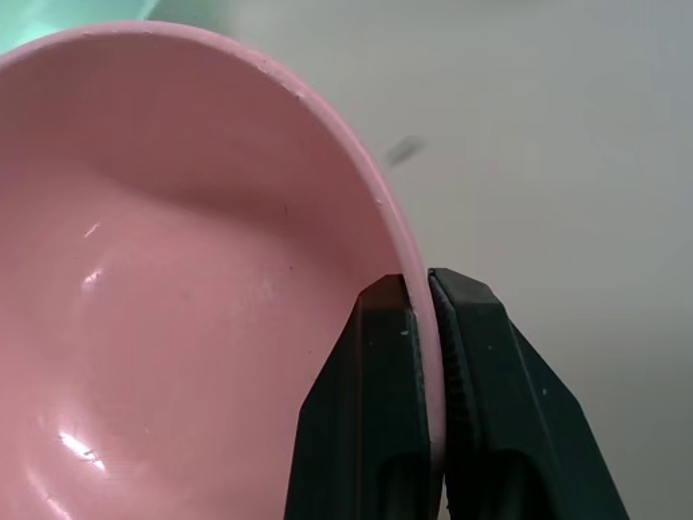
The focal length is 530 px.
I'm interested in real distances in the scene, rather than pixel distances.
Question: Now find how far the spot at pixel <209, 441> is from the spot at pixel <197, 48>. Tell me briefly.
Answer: Around 9.0 centimeters, point to point.

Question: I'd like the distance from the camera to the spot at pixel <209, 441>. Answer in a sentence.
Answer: The spot at pixel <209, 441> sits about 12.9 centimeters away.

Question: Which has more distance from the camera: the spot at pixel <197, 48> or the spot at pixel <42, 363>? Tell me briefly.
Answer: the spot at pixel <42, 363>

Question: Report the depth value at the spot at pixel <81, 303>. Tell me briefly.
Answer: Estimated at 14.0 centimeters.

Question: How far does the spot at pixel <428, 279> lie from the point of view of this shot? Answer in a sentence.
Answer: I'd estimate 8.1 centimeters.

